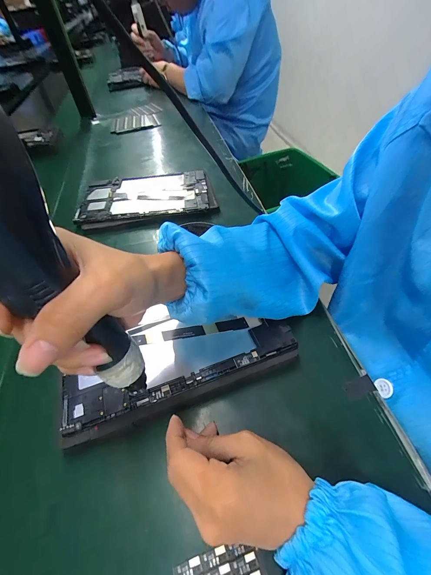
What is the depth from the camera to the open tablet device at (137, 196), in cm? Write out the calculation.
Edge pixels: (73, 219), (215, 198)
Physical size across the view ≈ 28.5 cm
Size in pixels = √((215 − 73)² + (219 − 198)²) = 144 px
Focal length ≈ 260 px
Distance = focal length × physical size ÷ size in pixels = 260 × 28.5 ÷ 144 = 51.5 cm
